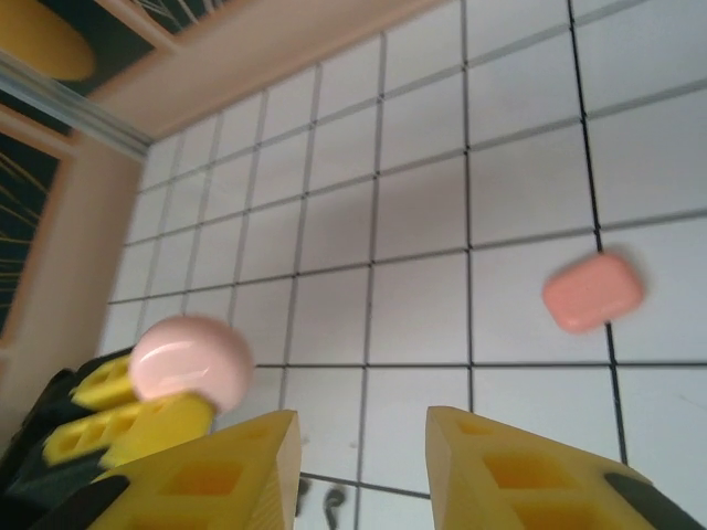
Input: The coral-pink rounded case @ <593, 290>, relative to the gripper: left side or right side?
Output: Right
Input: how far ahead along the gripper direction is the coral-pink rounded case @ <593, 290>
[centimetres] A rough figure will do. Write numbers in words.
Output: Nineteen centimetres
